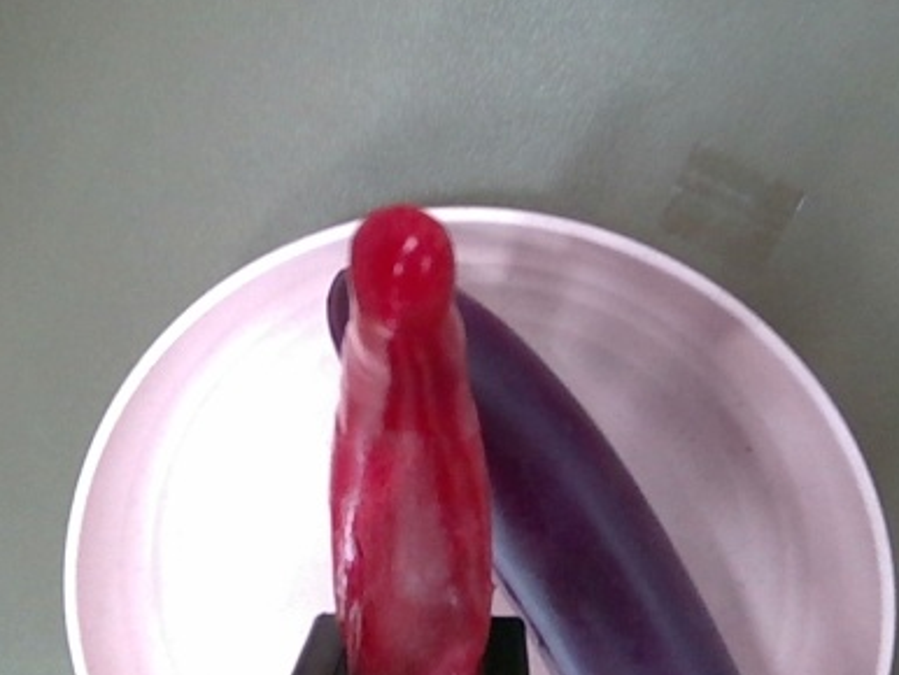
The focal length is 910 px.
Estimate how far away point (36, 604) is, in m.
0.253
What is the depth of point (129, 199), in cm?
23.3
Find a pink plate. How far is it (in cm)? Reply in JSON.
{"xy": [208, 508], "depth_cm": 23.3}
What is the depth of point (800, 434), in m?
0.211
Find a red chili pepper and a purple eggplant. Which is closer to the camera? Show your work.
Red chili pepper: pixel (401, 508), depth ~ 13.8 cm
Purple eggplant: pixel (595, 541), depth ~ 18.0 cm
Comparison: 13.8 < 18.0
Closer: red chili pepper
